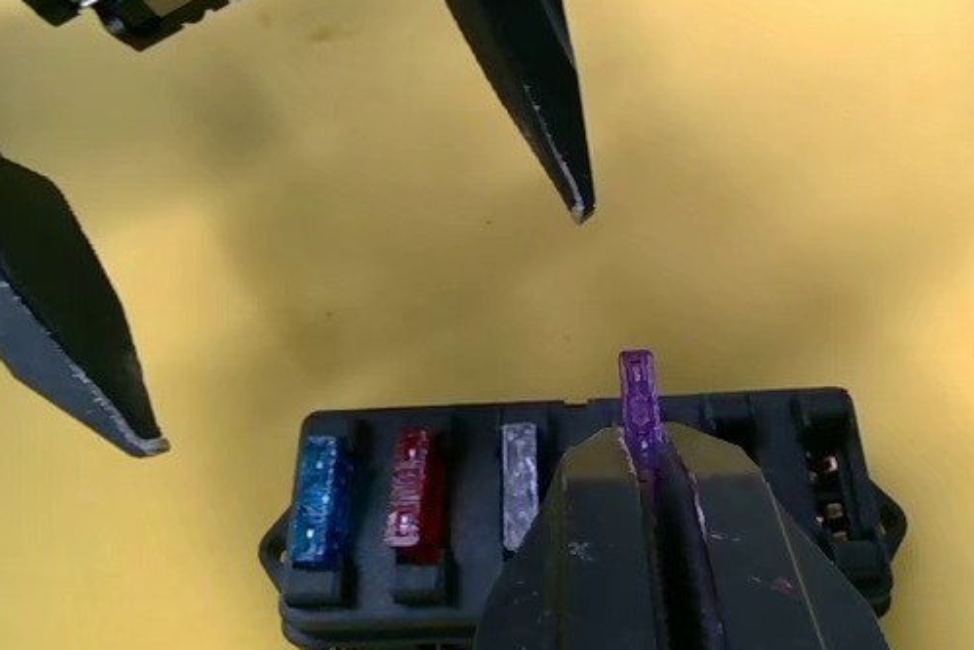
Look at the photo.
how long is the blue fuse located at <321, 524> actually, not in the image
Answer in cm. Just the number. 2.1
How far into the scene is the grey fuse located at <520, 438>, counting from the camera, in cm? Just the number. 11.9
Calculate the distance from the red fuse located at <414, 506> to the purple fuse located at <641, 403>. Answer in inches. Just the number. 1.5
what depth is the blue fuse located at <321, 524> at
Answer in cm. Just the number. 11.4
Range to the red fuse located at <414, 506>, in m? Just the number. 0.114
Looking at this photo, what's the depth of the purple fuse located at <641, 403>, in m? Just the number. 0.105
